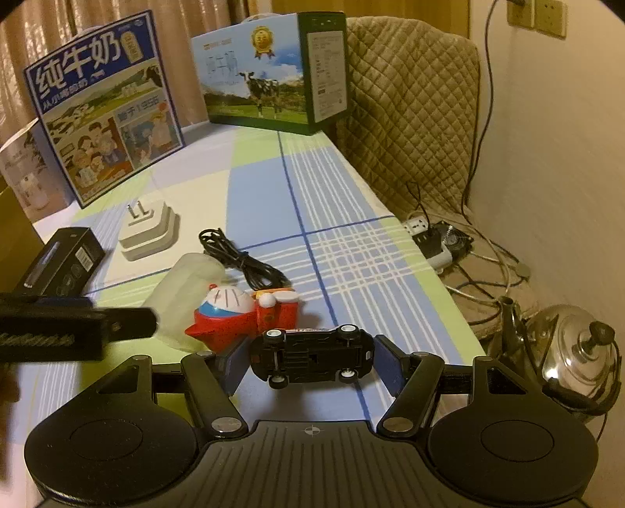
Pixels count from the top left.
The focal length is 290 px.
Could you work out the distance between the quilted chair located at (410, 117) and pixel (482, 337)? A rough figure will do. ~51 centimetres
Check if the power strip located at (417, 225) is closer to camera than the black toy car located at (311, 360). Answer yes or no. No
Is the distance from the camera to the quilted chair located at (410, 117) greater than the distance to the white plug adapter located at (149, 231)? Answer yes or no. Yes
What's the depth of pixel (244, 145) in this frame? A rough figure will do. ~43 centimetres
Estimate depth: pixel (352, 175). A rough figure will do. ~34 centimetres
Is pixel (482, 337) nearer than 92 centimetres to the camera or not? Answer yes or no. Yes
